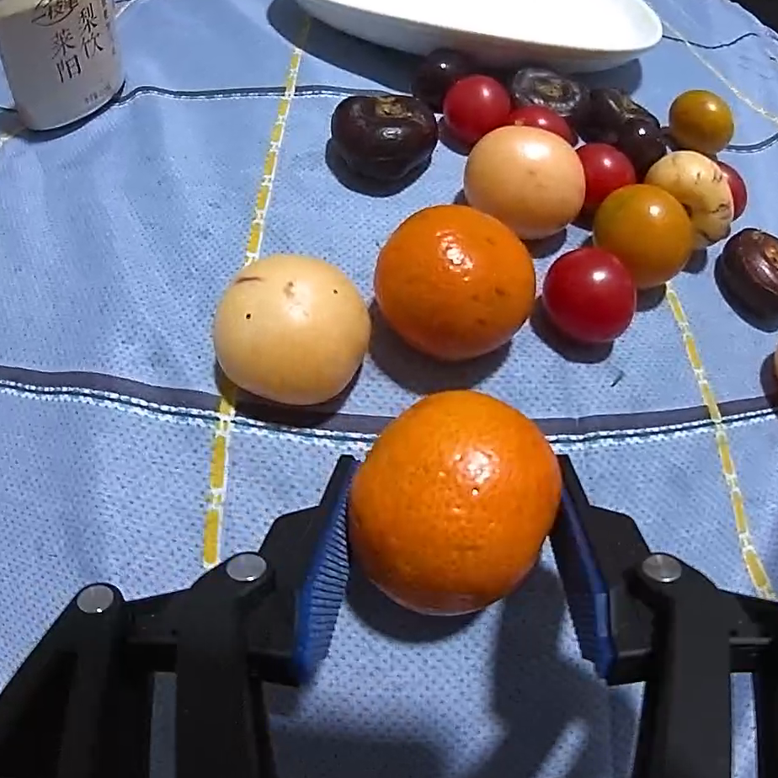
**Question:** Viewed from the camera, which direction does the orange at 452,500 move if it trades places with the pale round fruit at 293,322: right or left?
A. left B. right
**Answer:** A. left

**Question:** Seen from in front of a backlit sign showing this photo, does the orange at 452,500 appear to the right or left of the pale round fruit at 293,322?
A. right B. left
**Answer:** A. right

